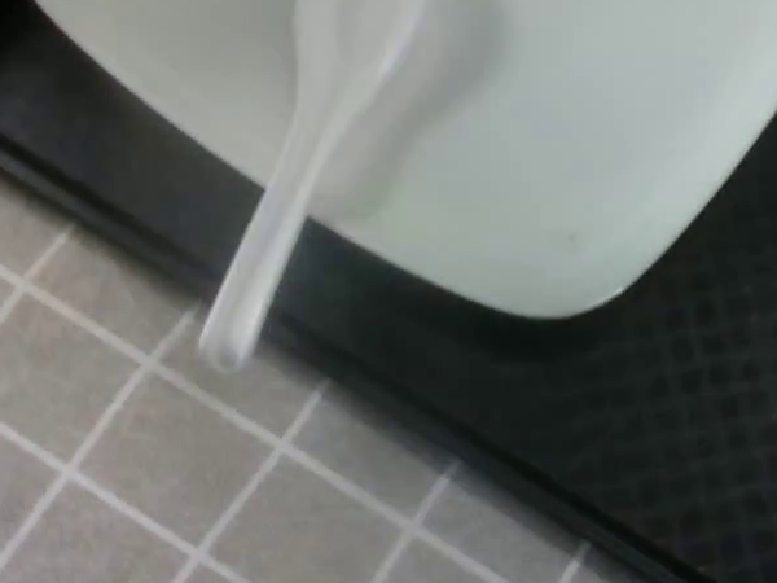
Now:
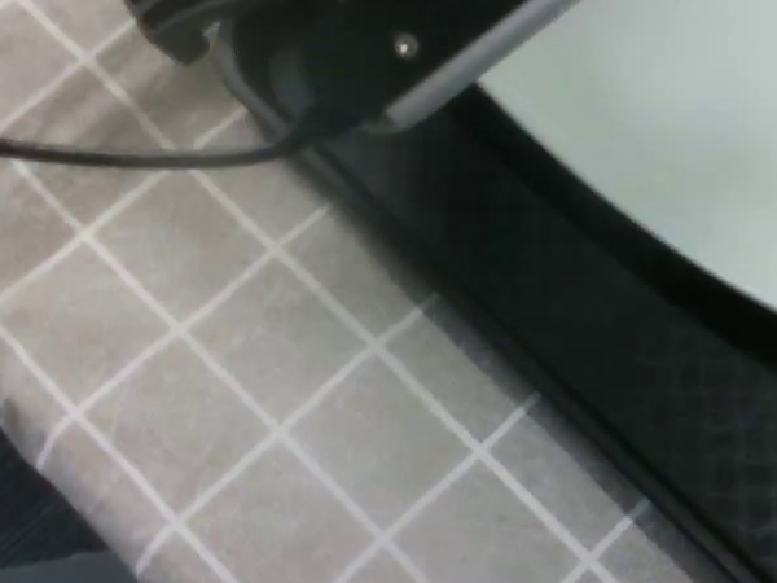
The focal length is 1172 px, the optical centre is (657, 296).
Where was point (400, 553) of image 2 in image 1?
[220, 565]
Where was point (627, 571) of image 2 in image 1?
[453, 530]
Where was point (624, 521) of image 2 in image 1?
[440, 482]
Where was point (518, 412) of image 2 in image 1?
[313, 398]
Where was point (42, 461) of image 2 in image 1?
out of view
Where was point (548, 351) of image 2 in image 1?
[330, 332]
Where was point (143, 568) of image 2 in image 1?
out of view
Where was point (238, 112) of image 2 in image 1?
out of view
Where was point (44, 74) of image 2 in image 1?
out of view
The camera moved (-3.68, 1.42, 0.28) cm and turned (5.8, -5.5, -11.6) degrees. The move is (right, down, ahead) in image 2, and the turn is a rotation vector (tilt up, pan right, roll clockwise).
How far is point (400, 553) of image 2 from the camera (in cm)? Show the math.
In image 1: (220, 565)
Lens distortion: small
Without the rotation = (220, 565) rotated by (-5.8, 5.5, 11.6) degrees = (278, 599)
Parallax in x = 278 − 400 = -122 px
Pixels from centre = 278 − 657 = -379 px
Depth = (focal length × move right − pixels from centre × move ahead) / parallax = (1172 × (-3.68) − (-379) × 0.28) / (-122) = (-4312.96 − (-106.12)) / (-122) = -4206.84 / (-122) = 34.5 cm
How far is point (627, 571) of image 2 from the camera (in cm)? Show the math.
In image 1: (453, 530)
Lens distortion: small
Without the rotation = (453, 530) rotated by (-5.8, 5.5, 11.6) degrees = (508, 616)
Parallax in x = 508 − 627 = -119 px
Pixels from centre = 508 − 657 = -149 px
Depth = (focal length × move right − pixels from centre × move ahead) / parallax = (1172 × (-3.68) − (-149) × 0.28) / (-119) = (-4312.96 − (-41.72)) / (-119) = -4271.24 / (-119) = 35.9 cm
